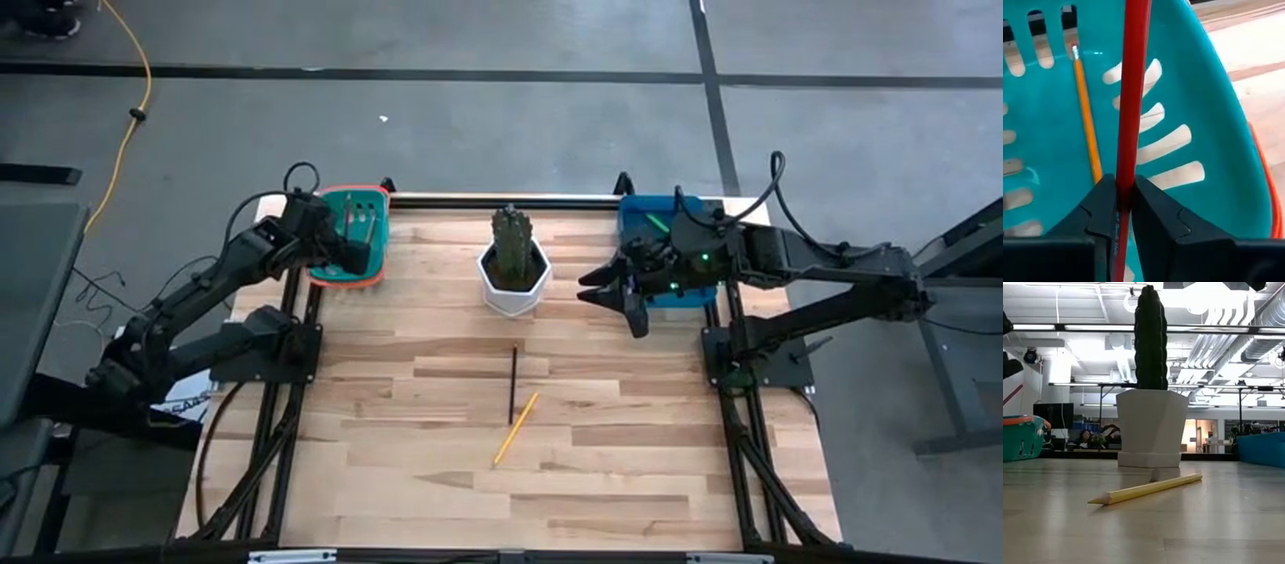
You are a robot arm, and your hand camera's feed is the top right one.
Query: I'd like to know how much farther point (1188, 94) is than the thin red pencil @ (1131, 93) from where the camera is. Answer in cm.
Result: 8.3 cm
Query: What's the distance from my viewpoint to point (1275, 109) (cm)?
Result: 27.4 cm
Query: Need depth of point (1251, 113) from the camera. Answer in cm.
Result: 26.6 cm
